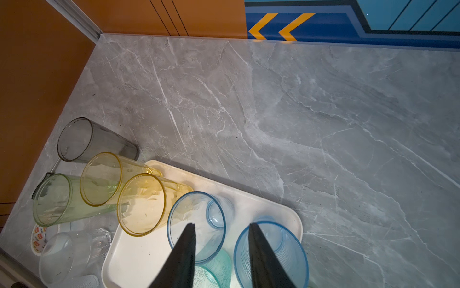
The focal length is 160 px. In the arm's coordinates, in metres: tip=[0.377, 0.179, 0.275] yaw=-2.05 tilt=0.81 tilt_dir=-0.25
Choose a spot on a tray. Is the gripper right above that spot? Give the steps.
Tray: at (136, 257)
Where the gripper would land: (252, 205)
Gap right in the picture ≈ -0.261 m
Gap up in the picture ≈ -0.102 m
Picture right, in the arm's axes = (cos(yaw), sin(yaw)) = (cos(-2.05), sin(-2.05)) = (-0.461, -0.887)
Picture up, in the arm's axes = (-sin(yaw), cos(yaw)) = (0.887, -0.461)
Move = gap right × picture right + gap up × picture up = -0.261 × (-0.461, -0.887) + (-0.102) × (0.887, -0.461) = (0.030, 0.279) m
Goal = tip + move = (0.377, 0.179) + (0.030, 0.279) = (0.407, 0.458) m
Distance to move = √(0.030² + 0.279²) = 0.281 m
Lined up (within 0.02 m)? 0.281 ≥ 0.02, so no
